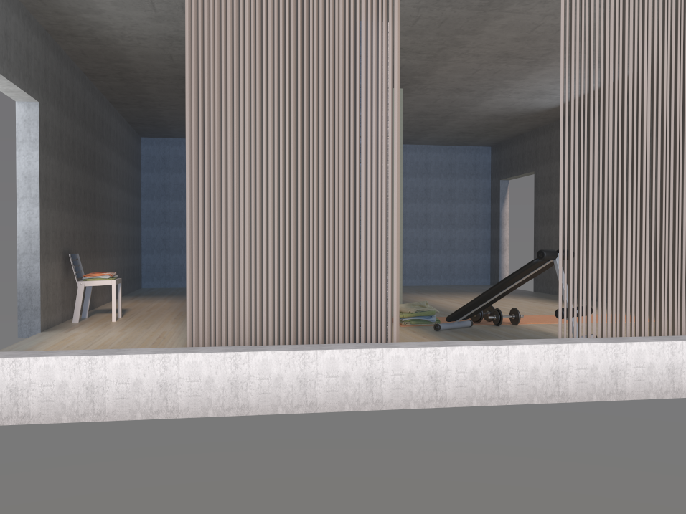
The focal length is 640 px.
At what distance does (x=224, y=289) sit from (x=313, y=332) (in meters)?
0.52

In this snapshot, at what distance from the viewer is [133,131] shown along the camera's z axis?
35.5 ft

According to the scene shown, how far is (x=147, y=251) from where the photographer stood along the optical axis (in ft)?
38.3

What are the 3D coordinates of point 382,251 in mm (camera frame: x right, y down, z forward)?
(211, -27, 3440)

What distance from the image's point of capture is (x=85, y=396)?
2.96 metres

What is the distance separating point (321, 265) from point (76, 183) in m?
4.65

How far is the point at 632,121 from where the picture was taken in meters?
3.68

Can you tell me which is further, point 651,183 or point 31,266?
point 31,266

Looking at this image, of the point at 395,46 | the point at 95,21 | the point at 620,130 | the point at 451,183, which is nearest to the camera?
the point at 395,46

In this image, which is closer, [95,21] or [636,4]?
[636,4]

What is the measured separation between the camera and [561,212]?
3.56 meters

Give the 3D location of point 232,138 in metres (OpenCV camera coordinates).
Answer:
(-0.57, -0.61, 3.27)

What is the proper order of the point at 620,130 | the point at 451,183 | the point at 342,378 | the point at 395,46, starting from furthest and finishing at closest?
the point at 451,183, the point at 620,130, the point at 395,46, the point at 342,378

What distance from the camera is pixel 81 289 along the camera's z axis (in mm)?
6407

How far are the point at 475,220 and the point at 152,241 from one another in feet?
20.5

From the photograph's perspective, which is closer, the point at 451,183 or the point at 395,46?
the point at 395,46

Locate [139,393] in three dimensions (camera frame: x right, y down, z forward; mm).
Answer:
(-962, 649, 3002)

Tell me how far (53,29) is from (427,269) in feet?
27.3

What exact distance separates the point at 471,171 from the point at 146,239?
21.0 feet

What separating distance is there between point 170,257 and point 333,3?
9.07 metres

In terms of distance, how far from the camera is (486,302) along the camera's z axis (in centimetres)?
565

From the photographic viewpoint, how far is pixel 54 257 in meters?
6.13

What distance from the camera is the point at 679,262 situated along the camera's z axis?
368cm
